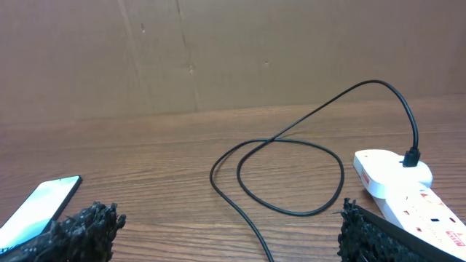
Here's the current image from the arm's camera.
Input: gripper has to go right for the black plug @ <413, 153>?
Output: Yes
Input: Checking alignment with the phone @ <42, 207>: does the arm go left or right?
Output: Left
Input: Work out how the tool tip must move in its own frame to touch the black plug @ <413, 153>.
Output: Right 8.4 in, down 2.7 in, forward 6.6 in
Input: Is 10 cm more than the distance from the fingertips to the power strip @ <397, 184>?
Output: No
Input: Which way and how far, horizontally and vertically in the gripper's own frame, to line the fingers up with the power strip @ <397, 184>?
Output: Right 7.6 in, down 3.9 in
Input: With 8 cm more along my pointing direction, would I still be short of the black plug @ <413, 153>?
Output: Yes
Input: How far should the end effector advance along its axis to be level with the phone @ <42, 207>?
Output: 8.4 in
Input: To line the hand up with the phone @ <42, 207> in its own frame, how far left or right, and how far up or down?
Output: Left 11.9 in, down 7.7 in
